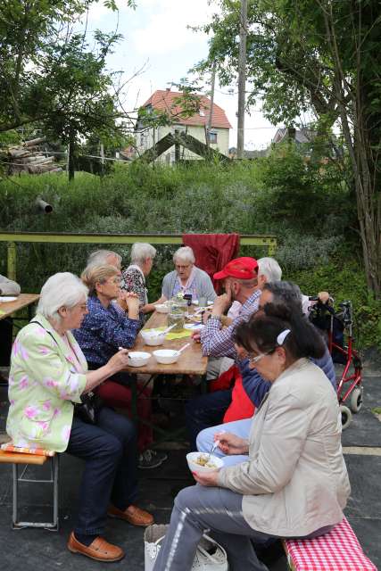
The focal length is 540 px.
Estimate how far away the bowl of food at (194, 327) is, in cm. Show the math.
Edge pixels: (183, 326), (203, 326)
True size ≈ 14.8 cm
Apparent size = 203 - 183 = 20 px
Depth = focal length · true size / apparent size = 540 · 14.8 / 20 = 399.6 cm
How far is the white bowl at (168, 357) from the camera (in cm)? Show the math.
Edge pixels: (152, 355), (180, 355)
True size ≈ 16.2 cm
Apparent size = 180 - 152 = 28 px
Depth = focal length · true size / apparent size = 540 · 16.2 / 28 = 312.4 cm
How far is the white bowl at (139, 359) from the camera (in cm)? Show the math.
Edge pixels: (128, 356), (151, 356)
True size ≈ 12.9 cm
Apparent size = 151 - 128 = 23 px
Depth = focal length · true size / apparent size = 540 · 12.9 / 23 = 302.9 cm
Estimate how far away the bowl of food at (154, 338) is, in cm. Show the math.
Edge pixels: (140, 335), (165, 335)
True size ≈ 16.7 cm
Apparent size = 165 - 140 = 25 px
Depth = focal length · true size / apparent size = 540 · 16.7 / 25 = 360.7 cm
